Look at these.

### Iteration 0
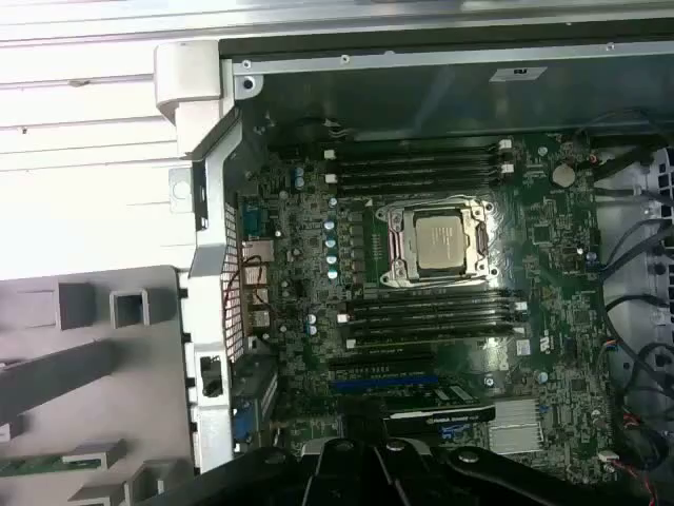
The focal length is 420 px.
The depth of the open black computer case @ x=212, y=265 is twenty-one centimetres.
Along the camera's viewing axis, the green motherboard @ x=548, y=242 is thirty-six centimetres out.
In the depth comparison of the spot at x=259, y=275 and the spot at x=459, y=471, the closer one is the spot at x=459, y=471.
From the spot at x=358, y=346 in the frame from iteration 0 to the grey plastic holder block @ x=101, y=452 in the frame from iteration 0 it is twenty-three centimetres.

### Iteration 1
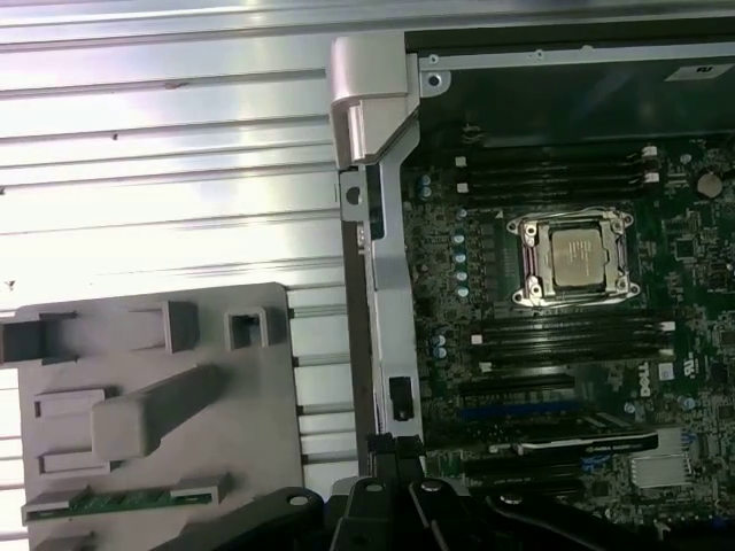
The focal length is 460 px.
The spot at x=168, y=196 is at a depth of thirty-seven centimetres.

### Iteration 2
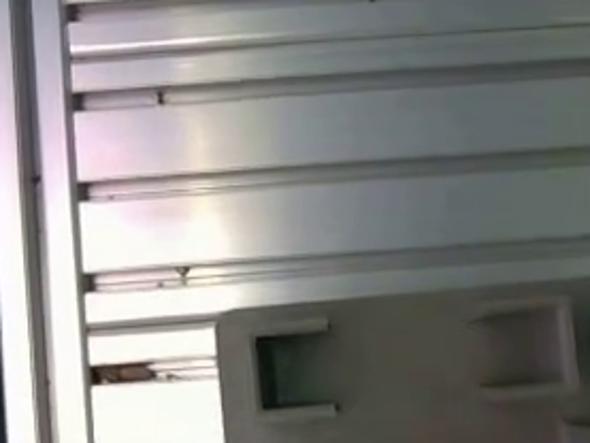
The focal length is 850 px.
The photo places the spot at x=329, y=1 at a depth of thirty-nine centimetres.
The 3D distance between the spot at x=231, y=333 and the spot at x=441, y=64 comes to fifteen centimetres.
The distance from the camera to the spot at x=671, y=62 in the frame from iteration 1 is twenty-two centimetres.

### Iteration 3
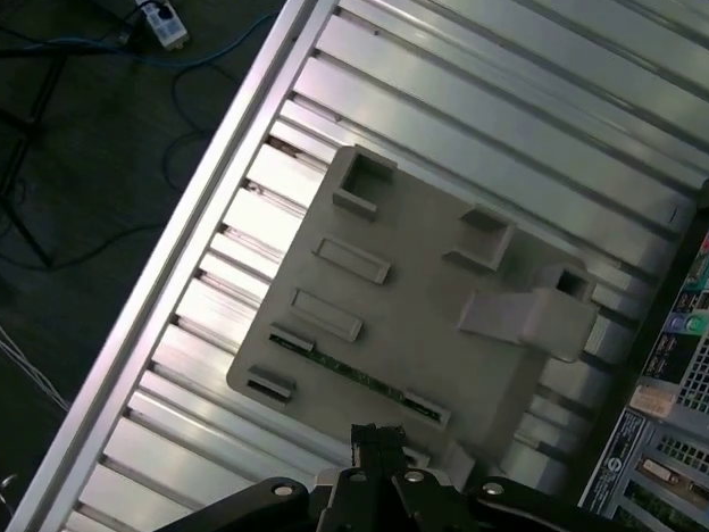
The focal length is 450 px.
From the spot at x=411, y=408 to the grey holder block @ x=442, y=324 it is seven centimetres.
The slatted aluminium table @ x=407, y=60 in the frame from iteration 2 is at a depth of thirty-eight centimetres.
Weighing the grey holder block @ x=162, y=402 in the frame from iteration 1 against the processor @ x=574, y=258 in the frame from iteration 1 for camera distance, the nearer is the grey holder block.
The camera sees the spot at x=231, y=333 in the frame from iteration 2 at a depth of thirty-six centimetres.
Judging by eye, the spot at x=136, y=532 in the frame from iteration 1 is thirty-five centimetres from the camera.
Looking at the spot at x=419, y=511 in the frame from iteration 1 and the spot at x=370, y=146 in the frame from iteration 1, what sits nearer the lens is the spot at x=419, y=511 in the frame from iteration 1.
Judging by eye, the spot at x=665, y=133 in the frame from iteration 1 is thirty-six centimetres from the camera.
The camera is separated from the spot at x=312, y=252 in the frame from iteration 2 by thirty-seven centimetres.
